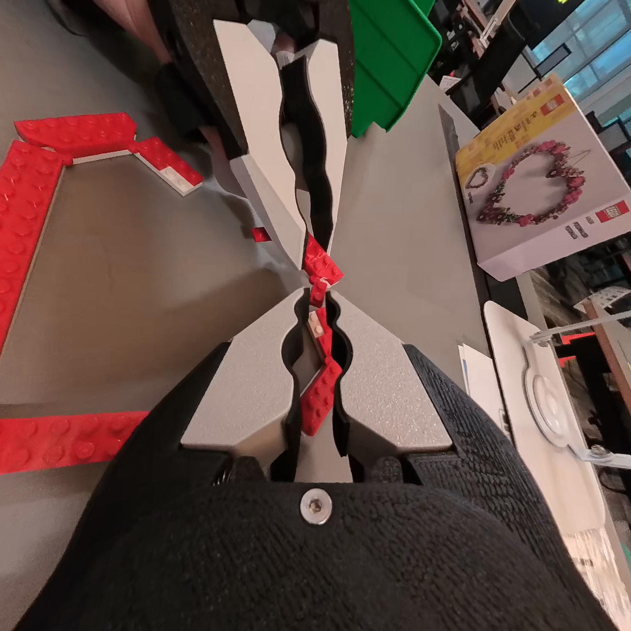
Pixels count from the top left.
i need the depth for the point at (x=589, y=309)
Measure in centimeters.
I'd estimate 121.1 cm.
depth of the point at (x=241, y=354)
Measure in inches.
Close to 3.6 in.
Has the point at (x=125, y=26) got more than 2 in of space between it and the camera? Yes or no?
Yes
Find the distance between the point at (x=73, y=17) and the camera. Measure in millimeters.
The point at (x=73, y=17) sits about 160 mm away.
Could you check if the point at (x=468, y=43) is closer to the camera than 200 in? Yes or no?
Yes
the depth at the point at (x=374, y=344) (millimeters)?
Roughly 95 mm from the viewpoint.
